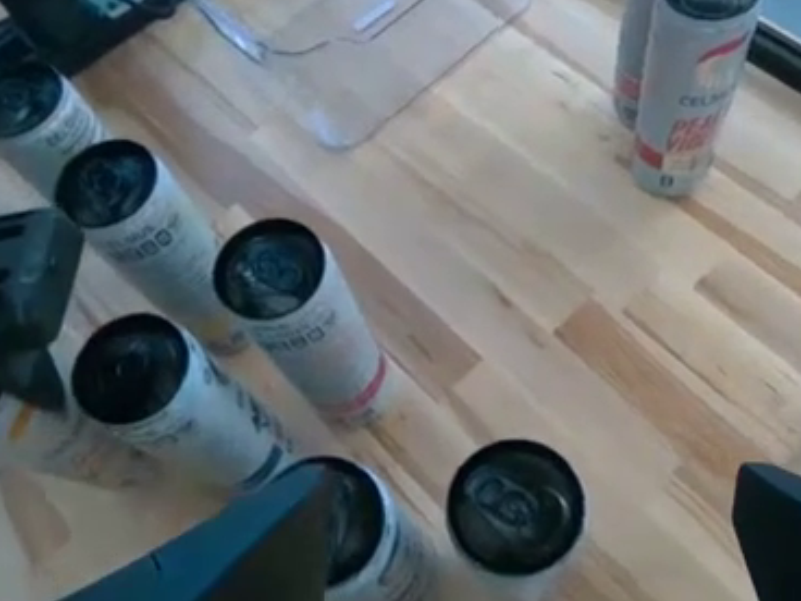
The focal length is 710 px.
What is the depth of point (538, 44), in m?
0.574
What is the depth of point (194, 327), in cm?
45.5
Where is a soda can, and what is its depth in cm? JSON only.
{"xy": [277, 279], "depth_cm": 32.9}
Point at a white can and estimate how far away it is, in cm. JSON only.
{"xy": [35, 120], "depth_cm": 38.1}
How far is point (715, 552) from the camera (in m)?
0.410
